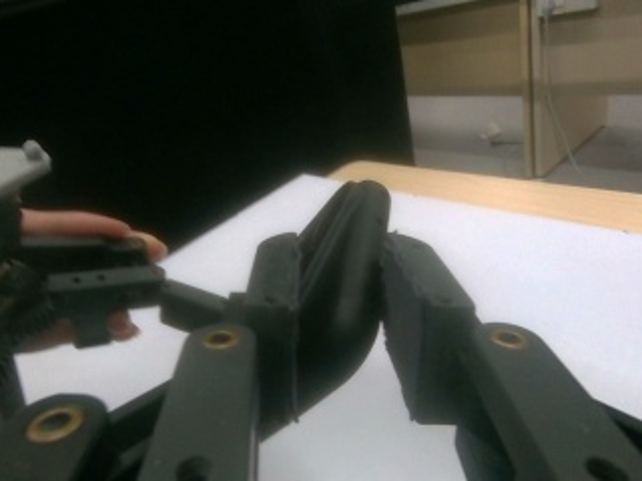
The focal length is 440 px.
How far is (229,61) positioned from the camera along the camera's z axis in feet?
4.267

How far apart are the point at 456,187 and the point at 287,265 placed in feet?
1.498

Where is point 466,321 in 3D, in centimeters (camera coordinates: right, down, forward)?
(2.4, 1.4, 7.4)

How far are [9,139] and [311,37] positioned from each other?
3.097ft

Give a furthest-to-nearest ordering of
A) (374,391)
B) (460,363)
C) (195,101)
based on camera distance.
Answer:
(195,101), (374,391), (460,363)

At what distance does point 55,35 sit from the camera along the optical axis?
0.980m

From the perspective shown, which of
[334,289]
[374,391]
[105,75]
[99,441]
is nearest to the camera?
[99,441]

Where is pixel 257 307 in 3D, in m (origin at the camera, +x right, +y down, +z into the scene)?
(-0.011, 0.012, 0.075)

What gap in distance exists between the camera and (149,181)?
120.1cm

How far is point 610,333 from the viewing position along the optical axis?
267mm

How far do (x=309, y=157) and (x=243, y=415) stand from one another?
1589 millimetres

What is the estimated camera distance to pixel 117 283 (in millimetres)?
194

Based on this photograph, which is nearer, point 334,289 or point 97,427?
point 97,427

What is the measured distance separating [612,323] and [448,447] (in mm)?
132

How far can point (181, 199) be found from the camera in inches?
50.47

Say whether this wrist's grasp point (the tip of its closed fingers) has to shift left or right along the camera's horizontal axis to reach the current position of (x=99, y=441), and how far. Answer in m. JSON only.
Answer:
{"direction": "left", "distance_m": 0.031}

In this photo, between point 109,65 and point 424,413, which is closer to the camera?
point 424,413

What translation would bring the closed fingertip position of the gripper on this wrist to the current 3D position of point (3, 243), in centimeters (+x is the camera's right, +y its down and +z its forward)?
(-12.9, -0.6, 5.3)

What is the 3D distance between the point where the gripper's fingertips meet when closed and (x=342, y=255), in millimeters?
4

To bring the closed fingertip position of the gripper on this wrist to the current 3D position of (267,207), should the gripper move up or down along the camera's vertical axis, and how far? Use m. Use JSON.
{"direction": "up", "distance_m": 0.049}

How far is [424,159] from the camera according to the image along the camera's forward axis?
2.186 meters

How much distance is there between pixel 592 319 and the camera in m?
0.279

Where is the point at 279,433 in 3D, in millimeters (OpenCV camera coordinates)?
(-25, 119, 266)

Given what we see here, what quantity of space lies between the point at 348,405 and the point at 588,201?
0.313 meters

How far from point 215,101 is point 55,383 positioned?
108.0cm

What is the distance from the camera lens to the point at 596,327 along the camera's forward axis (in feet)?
0.898
